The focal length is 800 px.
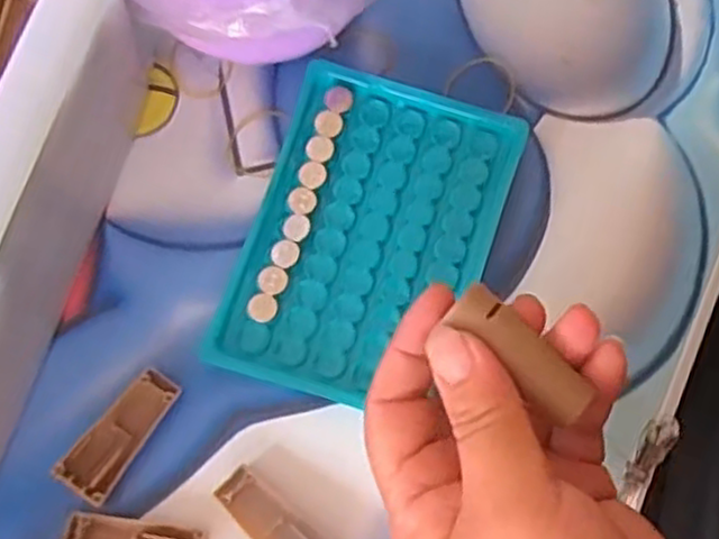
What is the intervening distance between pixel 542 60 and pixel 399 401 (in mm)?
175

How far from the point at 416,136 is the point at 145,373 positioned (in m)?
0.142

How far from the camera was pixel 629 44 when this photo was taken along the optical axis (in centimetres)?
34.2

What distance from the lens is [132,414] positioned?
0.984 ft

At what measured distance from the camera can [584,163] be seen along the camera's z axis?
1.085ft

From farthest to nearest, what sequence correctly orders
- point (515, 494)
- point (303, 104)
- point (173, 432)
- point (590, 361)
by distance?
point (303, 104) > point (173, 432) > point (590, 361) > point (515, 494)

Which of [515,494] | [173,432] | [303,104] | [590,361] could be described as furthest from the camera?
[303,104]

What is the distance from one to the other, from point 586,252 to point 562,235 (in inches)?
0.48

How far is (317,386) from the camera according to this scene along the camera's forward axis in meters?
0.300

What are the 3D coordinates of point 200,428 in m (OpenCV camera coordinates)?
(-0.060, 0.060, 0.303)

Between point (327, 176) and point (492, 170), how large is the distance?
67 millimetres

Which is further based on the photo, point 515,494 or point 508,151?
point 508,151

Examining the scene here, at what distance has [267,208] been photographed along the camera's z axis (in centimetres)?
32.7

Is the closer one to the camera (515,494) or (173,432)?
(515,494)

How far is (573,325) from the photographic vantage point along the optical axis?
0.238m

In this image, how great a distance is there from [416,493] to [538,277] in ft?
0.387

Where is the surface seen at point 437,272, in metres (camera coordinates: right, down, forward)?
(0.031, 0.001, 0.312)

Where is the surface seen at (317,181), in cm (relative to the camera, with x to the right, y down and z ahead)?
(-1.7, -3.6, 32.2)

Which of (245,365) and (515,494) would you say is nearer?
(515,494)

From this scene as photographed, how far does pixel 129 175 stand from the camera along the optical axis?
336 mm

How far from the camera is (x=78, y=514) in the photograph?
0.957ft

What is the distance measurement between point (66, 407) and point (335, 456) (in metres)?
0.102

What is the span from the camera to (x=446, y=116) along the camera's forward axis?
12.91 inches
